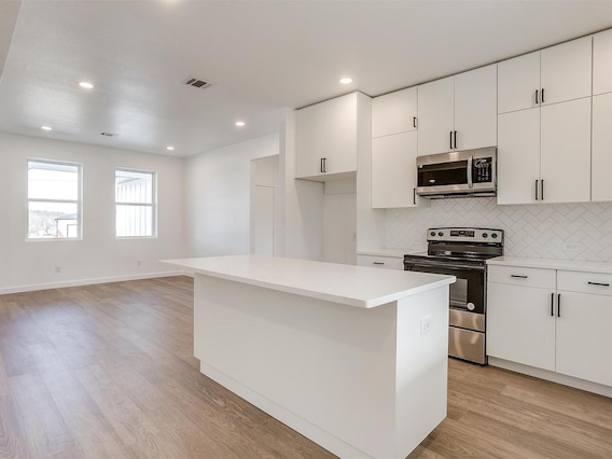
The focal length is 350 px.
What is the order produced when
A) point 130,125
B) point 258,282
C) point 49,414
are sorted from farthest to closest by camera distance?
point 130,125
point 49,414
point 258,282

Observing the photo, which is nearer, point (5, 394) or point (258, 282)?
point (258, 282)

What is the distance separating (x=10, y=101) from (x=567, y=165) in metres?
6.00

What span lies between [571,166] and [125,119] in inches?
207

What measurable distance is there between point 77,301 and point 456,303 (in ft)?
17.9

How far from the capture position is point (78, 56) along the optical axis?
300cm

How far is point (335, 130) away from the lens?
157 inches

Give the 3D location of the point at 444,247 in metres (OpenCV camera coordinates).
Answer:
(1.46, 0.19, 3.70)

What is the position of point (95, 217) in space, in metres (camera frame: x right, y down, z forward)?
(-4.17, -0.25, 6.74)

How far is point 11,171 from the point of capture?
5.80 metres

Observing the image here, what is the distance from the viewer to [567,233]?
3082 millimetres

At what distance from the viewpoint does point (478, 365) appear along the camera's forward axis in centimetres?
314

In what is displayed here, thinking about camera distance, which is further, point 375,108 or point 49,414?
point 375,108

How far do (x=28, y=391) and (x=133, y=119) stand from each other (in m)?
3.68

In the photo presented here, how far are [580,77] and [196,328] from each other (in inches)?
145

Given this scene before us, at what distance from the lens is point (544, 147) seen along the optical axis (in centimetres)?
296

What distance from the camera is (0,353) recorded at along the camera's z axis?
3.23 metres

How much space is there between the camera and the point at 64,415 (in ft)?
7.24

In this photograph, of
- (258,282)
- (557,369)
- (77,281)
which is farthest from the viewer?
(77,281)

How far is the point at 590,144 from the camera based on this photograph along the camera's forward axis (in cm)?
275

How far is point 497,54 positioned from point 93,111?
4706 mm

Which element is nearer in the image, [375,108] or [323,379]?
[323,379]

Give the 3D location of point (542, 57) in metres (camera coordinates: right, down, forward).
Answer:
(1.97, -1.44, 2.95)
